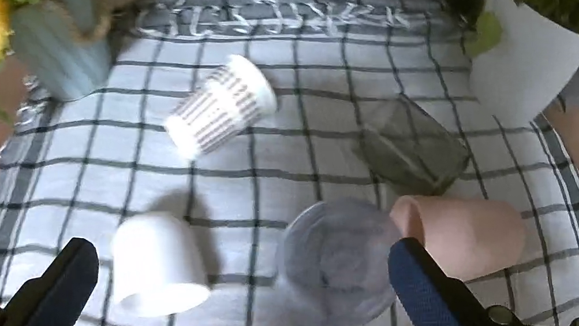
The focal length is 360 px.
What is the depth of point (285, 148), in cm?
34.8
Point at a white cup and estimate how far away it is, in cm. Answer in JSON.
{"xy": [154, 265], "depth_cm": 22.0}
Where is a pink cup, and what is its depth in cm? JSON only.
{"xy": [464, 236], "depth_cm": 20.8}
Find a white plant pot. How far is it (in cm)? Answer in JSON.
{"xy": [523, 59], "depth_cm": 27.3}
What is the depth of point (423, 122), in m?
0.287
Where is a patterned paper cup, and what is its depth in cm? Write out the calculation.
Position in the image: (221, 106)
Opposite edges: (168, 135), (264, 76)
Size in the image = √((264 - 168)² + (135 - 76)²) = 113 px
Actual size ≈ 10.2 cm
Depth = focal length · actual size / size in the image = 360 · 10.2 / 113 = 32.5 cm
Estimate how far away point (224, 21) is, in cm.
46.8
